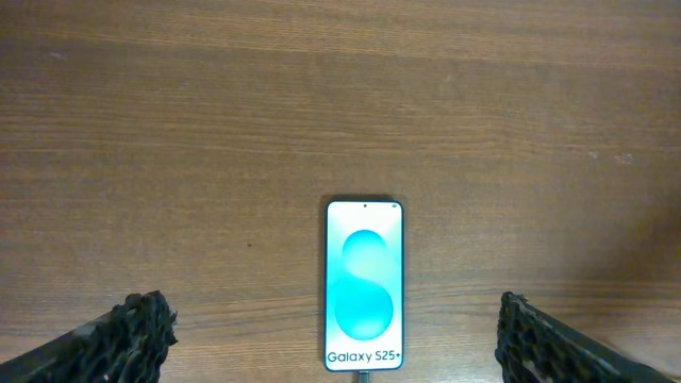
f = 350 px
Before grasping the phone seen at (365,222), should you move the gripper right?
A. Yes
B. No
A.
Advance the TCP 36 centimeters along its approach direction: would it remain short of the phone seen at (365,222)?
A. No
B. Yes
A.
